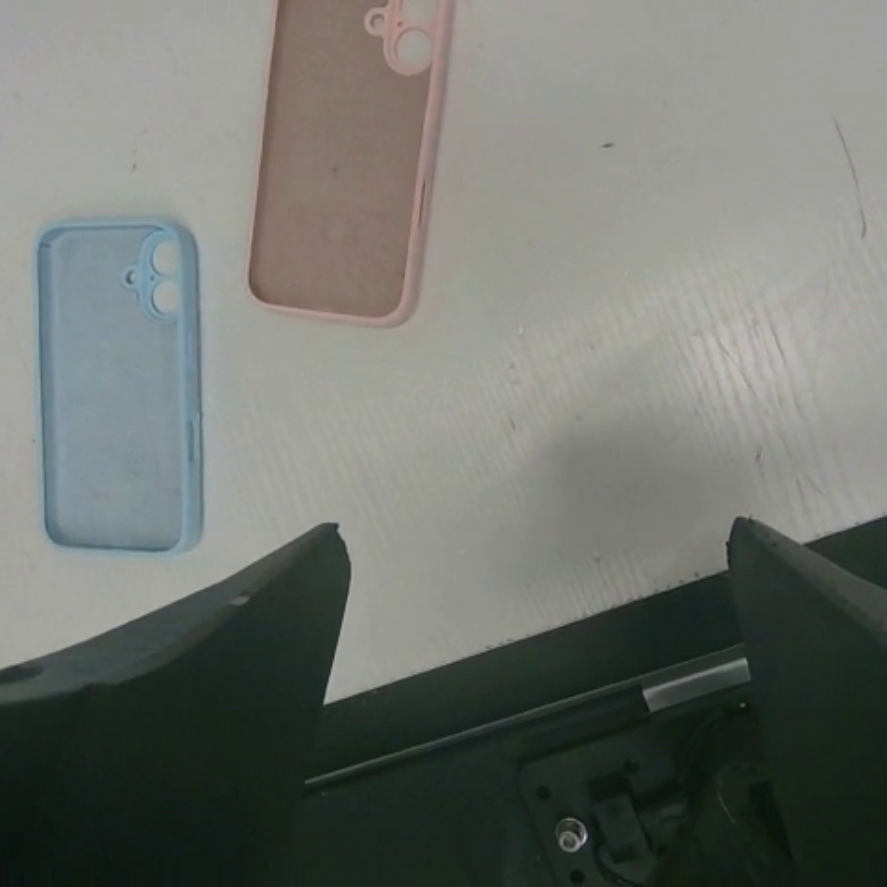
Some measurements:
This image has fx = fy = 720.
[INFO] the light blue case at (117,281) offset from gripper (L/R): left by 19.2 cm
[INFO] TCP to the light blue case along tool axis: 18.4 cm
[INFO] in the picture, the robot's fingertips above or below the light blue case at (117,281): below
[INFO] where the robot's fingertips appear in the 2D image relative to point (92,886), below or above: above
